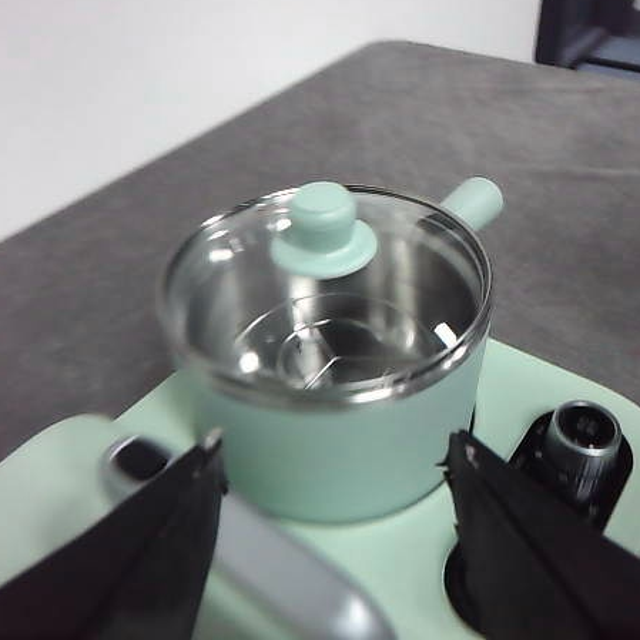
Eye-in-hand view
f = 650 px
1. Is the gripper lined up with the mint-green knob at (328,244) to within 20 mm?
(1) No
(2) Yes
(2) Yes
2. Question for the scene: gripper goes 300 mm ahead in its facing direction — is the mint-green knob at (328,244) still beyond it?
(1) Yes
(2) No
(2) No
